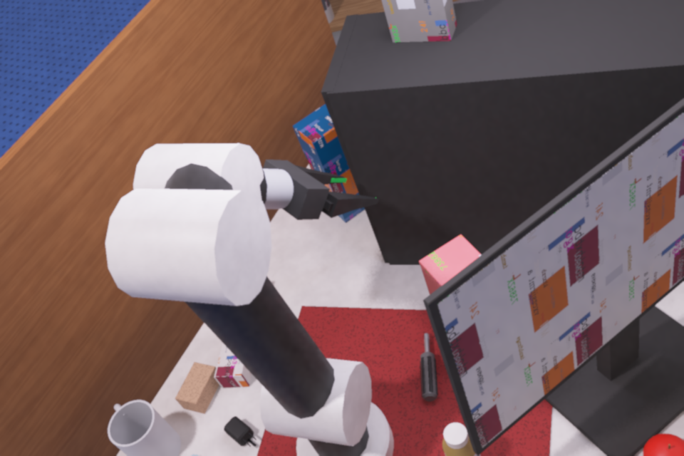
Can you tell how far the plug located at (239, 432) is from the camera? Answer in inches.
45.5 inches
How far apart, point to point, are the spot at (453, 454) and the screwdriver located at (428, 372)? Answer in inches.
6.6 inches
Looking at this photo, would you say the box located at (198, 388) is nearer to the camera than the bottle located at (457, 441)?
No
